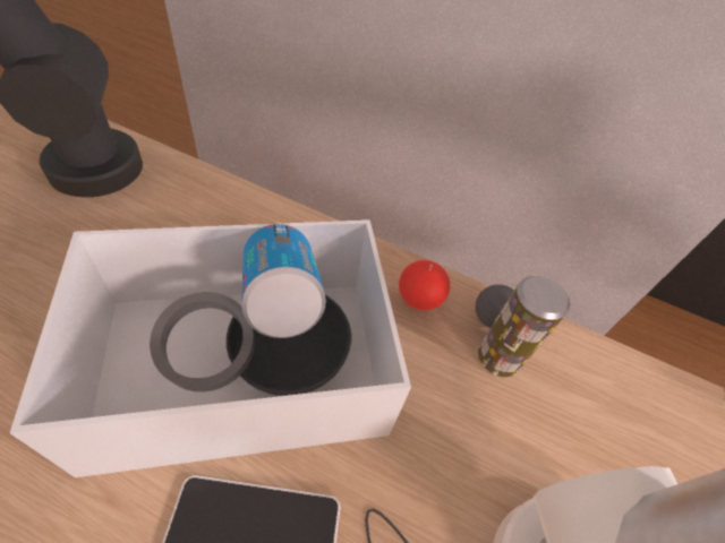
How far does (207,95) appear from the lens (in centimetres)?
110.2

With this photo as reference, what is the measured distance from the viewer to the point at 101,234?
17.41 inches

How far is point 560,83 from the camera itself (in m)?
0.726

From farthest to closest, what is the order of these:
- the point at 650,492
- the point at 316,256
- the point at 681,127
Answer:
the point at 681,127
the point at 316,256
the point at 650,492

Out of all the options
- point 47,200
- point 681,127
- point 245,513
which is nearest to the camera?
point 245,513

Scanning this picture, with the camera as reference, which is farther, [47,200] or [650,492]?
[47,200]

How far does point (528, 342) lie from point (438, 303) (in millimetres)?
121

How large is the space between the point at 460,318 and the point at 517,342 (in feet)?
0.378

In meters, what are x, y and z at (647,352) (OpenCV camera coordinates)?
(1.031, 0.293, 1.606)

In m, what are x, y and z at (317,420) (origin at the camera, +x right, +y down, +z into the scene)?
(-0.040, 0.134, 0.399)

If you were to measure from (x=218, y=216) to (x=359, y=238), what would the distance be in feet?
0.803

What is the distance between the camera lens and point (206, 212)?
2.104ft

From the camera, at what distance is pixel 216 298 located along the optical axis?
44.3 cm

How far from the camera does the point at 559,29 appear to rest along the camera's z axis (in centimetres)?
67.7

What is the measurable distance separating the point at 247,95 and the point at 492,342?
2.778 ft

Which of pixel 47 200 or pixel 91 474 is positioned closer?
pixel 91 474

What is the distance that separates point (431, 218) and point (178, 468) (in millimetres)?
775

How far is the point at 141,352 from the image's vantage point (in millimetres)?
492

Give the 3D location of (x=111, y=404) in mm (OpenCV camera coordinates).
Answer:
(-256, 136, 453)

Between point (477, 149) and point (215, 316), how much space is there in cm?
60.4

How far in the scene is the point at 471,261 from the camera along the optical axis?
108.3cm

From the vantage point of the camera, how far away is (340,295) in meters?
0.570

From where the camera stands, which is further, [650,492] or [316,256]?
[316,256]
